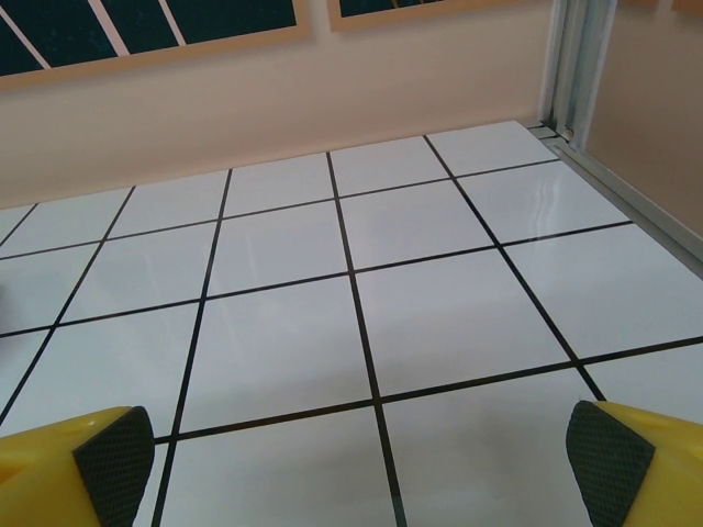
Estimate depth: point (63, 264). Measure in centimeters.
34.4 centimeters
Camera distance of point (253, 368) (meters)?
0.237 meters
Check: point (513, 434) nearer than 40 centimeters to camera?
Yep
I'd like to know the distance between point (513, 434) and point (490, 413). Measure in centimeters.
1.3 centimeters
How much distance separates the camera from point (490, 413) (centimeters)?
19.8 centimeters
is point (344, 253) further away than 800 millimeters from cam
Nope
